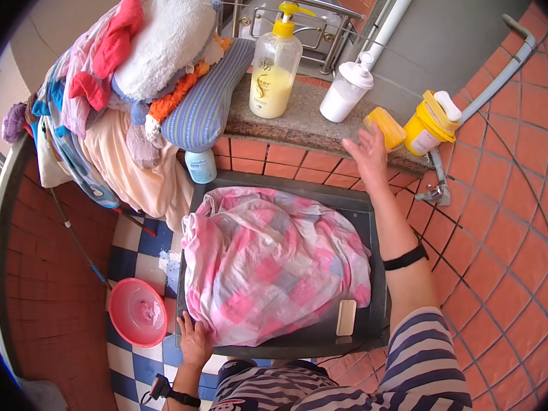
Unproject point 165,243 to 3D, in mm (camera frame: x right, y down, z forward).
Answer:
(-717, 251, 1244)

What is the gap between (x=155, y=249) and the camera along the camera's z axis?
1213 millimetres

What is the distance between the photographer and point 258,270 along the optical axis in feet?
1.91

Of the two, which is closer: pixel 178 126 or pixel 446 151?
pixel 178 126

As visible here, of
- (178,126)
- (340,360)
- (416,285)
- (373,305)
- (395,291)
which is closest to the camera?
(416,285)

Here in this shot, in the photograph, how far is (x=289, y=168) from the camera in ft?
2.13

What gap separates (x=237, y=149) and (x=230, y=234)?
0.24 meters

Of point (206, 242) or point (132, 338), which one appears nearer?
point (206, 242)

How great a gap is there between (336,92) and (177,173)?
1.683ft

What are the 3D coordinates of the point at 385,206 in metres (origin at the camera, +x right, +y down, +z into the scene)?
(0.193, 0.001, 0.328)

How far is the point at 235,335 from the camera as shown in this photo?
1.537 ft

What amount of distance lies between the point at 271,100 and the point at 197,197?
0.38 meters

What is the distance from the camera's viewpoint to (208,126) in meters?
0.35

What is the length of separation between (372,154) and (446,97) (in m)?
0.30

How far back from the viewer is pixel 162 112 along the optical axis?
31.8 cm

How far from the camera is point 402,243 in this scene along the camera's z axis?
0.30 meters

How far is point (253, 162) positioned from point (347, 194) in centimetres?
34.6

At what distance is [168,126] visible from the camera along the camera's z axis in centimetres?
33.9

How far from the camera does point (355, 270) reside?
0.67 m

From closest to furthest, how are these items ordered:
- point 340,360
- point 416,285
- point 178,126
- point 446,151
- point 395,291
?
point 416,285, point 395,291, point 178,126, point 446,151, point 340,360

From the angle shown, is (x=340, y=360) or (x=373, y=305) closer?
(x=373, y=305)

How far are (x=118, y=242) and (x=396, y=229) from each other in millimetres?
1520

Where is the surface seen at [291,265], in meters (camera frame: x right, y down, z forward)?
(0.055, 0.192, 0.649)
